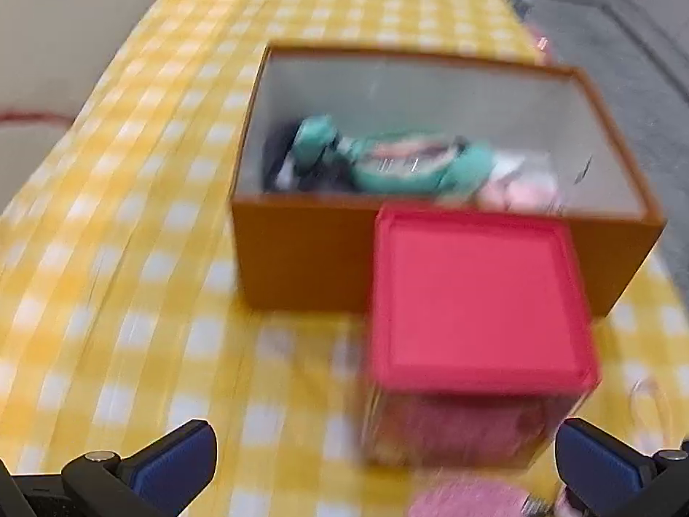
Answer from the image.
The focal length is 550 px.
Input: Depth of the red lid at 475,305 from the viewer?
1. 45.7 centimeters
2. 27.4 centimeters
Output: 2.
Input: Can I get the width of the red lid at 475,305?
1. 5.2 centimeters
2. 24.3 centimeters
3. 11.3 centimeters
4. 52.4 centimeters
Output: 3.
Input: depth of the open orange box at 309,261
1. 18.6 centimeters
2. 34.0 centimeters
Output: 2.
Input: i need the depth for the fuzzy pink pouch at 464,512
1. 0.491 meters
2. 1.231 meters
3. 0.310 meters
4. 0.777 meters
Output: 3.
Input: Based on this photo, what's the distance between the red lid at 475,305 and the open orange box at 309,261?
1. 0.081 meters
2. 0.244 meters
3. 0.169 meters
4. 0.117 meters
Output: 4.
